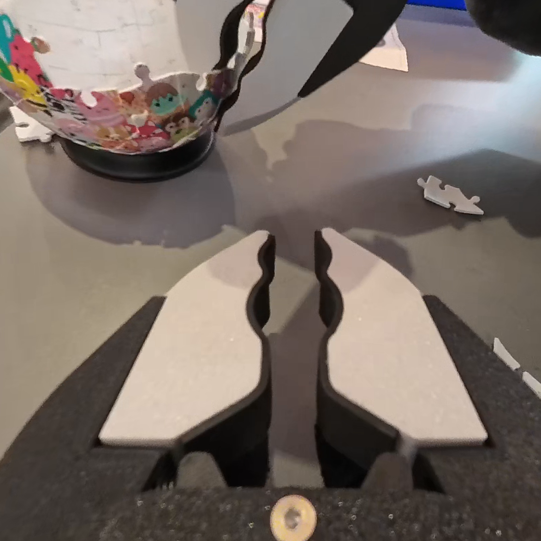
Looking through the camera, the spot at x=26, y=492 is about 6.0 centimetres away.
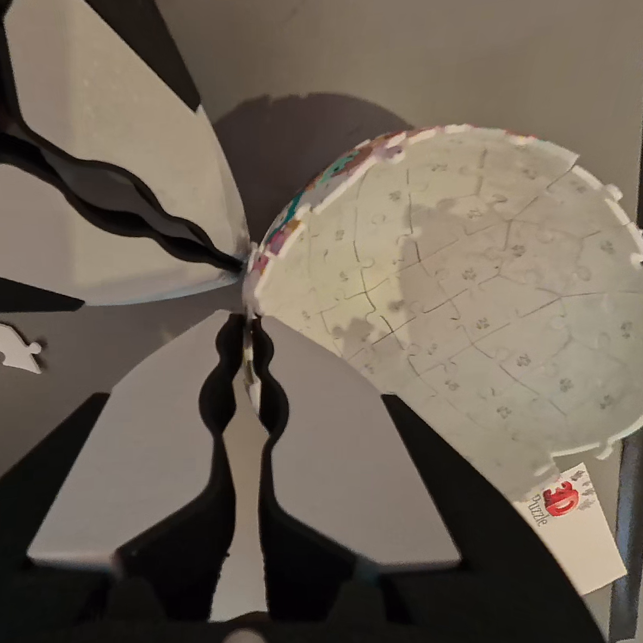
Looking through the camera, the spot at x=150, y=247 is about 11.6 centimetres away.
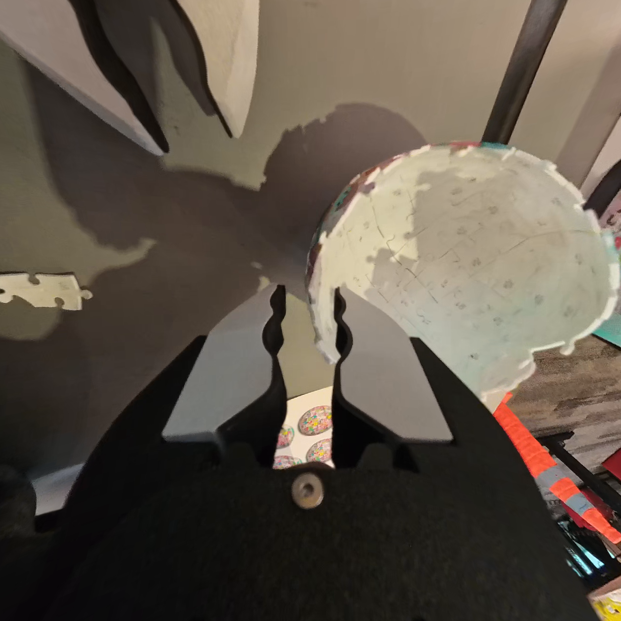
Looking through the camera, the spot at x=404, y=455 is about 6.1 centimetres away.
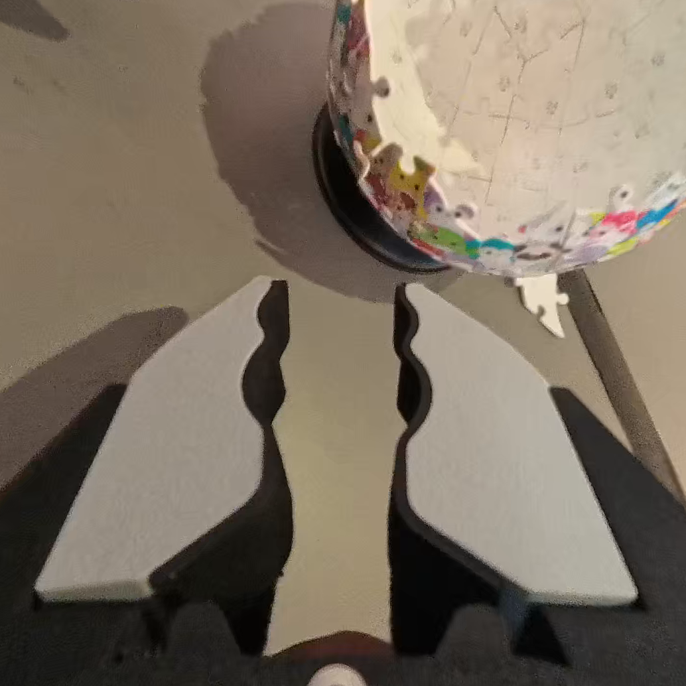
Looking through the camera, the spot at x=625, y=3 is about 19.5 centimetres away.
